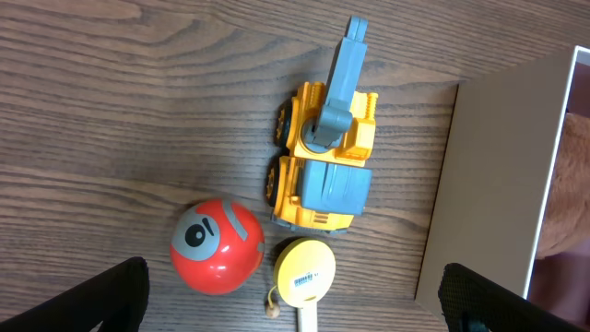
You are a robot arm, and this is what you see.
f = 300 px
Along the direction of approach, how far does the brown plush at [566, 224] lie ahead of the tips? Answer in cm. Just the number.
7.8
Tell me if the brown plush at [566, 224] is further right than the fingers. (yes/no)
yes
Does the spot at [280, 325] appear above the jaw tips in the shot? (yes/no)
no
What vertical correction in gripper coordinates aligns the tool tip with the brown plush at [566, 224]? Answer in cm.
4.0 down
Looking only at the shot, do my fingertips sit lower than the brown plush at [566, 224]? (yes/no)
yes
